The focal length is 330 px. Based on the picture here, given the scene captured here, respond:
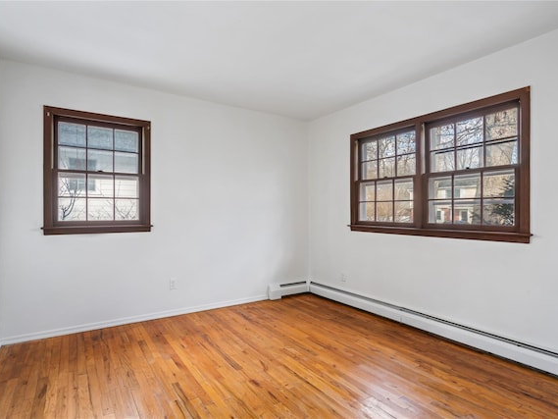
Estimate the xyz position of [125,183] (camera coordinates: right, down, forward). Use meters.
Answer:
(-1.75, -0.29, 3.77)

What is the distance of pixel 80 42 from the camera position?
2800 millimetres

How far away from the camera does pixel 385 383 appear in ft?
8.16

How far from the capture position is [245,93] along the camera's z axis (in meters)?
4.04

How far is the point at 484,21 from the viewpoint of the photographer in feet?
8.35

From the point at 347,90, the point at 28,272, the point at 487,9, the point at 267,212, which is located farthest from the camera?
the point at 267,212

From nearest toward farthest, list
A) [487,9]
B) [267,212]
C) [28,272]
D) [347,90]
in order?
[487,9]
[28,272]
[347,90]
[267,212]

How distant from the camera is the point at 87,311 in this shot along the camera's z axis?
3.49m

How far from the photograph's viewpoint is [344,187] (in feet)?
15.4

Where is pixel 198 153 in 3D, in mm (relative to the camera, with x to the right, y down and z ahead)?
(-1026, -711, 4239)

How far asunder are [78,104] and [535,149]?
4309mm

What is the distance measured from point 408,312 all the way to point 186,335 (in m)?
2.41

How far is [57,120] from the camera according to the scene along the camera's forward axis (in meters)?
3.41

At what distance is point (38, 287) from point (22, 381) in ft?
3.46

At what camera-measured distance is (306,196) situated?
17.4ft

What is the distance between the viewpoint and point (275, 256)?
4933 mm

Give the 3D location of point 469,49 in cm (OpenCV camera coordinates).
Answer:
(167, -141, 298)

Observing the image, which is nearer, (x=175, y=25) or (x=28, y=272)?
(x=175, y=25)

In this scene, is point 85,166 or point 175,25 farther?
point 85,166

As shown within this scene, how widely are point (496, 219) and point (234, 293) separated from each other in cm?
314

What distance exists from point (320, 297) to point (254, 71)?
3240 millimetres

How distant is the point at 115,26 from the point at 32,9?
53cm

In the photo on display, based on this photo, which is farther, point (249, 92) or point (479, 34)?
point (249, 92)
